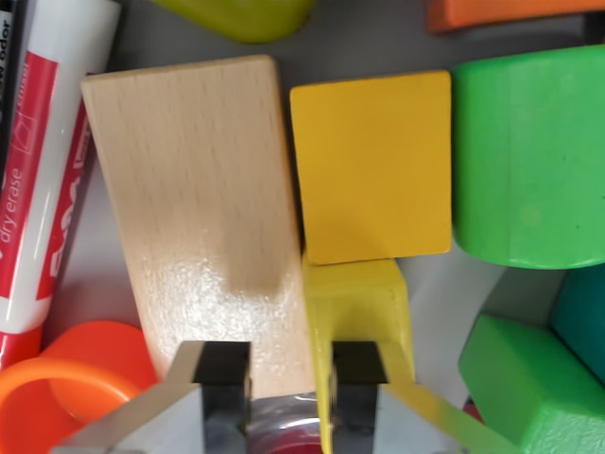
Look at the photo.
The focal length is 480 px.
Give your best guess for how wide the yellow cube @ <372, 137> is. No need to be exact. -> 33 millimeters
